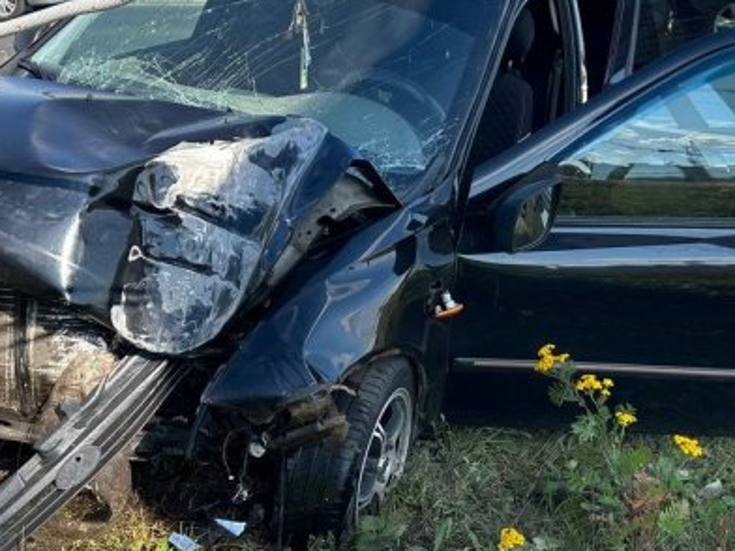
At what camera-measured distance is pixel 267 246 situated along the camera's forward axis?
2.69 meters

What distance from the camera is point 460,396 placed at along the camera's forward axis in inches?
132

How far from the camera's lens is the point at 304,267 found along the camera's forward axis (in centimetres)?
282

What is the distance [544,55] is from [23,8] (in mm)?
13300

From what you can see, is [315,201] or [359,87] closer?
[315,201]

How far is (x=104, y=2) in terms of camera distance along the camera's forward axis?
2.66m

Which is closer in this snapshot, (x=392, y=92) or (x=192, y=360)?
(x=192, y=360)

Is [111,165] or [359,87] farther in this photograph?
[359,87]

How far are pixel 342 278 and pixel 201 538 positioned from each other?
32.8 inches

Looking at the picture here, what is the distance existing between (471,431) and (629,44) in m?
1.60

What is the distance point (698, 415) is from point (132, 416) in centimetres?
185

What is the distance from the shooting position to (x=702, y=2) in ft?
13.7

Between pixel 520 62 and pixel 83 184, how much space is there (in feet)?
5.72

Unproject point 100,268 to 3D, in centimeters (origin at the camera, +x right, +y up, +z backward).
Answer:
(-66, 1, -262)

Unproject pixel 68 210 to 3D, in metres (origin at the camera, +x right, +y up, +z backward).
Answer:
(-0.75, 0.16, -2.64)

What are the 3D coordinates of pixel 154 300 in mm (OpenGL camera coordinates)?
(-530, -64, -2649)

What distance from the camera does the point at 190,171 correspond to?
271 cm

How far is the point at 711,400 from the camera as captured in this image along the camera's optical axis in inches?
137

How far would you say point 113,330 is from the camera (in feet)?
8.77

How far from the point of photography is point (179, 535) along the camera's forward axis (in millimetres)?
2928

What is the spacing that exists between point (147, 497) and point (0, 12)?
46.3 feet
